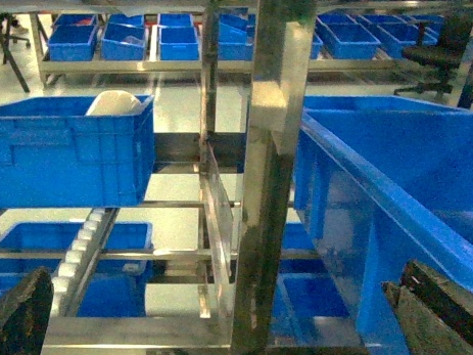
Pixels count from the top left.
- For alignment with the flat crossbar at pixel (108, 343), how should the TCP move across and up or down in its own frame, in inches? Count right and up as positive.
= [-3.6, -11.0]
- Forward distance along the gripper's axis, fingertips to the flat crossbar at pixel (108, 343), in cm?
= 20.7
